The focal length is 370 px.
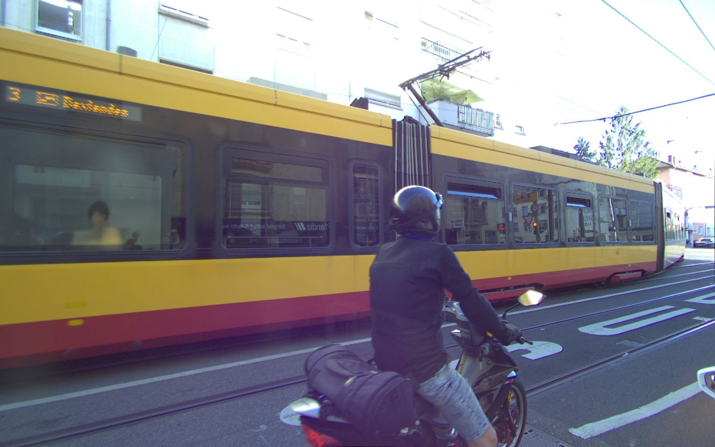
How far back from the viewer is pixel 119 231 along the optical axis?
374 cm

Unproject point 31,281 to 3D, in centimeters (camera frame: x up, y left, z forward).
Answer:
(-48, 298, 332)

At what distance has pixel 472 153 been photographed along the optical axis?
22.3 feet

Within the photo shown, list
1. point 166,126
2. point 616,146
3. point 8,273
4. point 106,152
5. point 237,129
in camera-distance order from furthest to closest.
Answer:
1. point 616,146
2. point 106,152
3. point 237,129
4. point 166,126
5. point 8,273

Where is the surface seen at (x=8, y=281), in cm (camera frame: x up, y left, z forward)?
(-47, 310, 323)

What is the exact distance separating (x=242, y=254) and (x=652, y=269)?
653 inches

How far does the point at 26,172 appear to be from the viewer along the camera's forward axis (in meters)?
5.14

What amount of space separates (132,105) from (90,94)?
0.36 metres

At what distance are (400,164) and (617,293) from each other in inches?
274

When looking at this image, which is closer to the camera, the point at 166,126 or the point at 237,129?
the point at 166,126

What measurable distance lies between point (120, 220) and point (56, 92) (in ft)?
4.21

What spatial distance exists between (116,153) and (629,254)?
511 inches

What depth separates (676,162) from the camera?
6397 centimetres

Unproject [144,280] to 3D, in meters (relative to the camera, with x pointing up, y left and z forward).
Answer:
(-0.54, 2.23, 3.80)

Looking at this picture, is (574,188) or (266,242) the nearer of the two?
(266,242)

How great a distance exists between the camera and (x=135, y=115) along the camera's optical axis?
385 cm

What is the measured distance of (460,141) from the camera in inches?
263

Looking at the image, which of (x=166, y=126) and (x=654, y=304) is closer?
(x=166, y=126)

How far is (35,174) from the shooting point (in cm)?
520

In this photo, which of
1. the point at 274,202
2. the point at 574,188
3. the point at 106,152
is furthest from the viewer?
the point at 574,188

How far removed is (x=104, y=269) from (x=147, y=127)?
1.46 metres

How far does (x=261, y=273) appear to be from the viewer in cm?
448

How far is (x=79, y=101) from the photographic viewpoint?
11.9 feet
